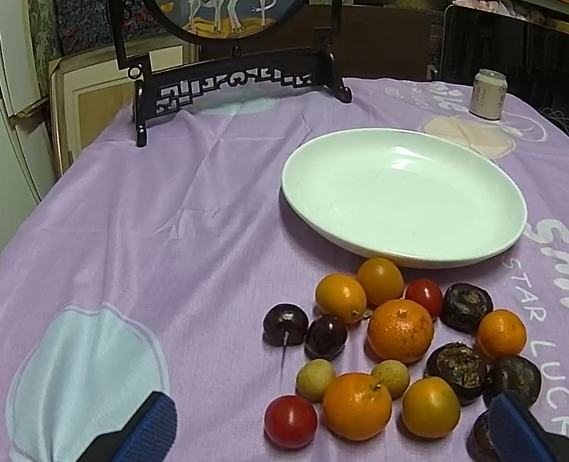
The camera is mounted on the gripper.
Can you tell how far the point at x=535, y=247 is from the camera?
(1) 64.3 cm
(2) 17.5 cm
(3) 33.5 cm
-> 3
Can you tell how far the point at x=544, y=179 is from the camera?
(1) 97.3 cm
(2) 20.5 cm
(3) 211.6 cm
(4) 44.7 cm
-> 4
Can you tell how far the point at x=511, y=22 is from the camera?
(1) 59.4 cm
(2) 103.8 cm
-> 2
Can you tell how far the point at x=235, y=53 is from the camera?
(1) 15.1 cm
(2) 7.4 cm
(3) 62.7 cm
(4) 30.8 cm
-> 3
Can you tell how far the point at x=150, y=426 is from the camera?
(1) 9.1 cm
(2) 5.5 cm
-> 1
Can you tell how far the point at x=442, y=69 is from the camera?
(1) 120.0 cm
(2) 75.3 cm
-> 1
